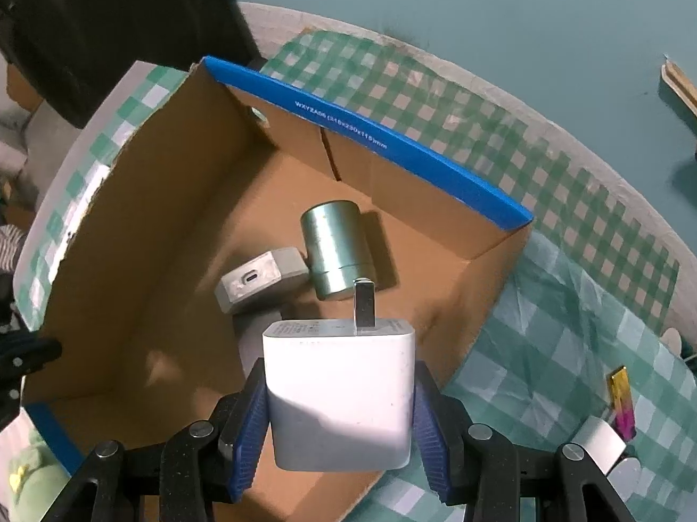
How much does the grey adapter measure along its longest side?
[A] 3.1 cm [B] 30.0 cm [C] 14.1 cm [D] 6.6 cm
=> D
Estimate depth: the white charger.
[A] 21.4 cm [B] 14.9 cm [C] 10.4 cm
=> C
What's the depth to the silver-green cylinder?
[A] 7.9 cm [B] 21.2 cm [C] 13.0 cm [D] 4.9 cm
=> B
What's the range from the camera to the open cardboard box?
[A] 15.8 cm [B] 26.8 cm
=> B
